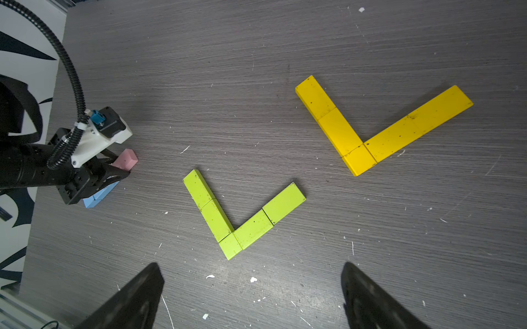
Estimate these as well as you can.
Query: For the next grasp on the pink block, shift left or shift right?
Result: left
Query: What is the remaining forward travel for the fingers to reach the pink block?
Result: 27.5 centimeters
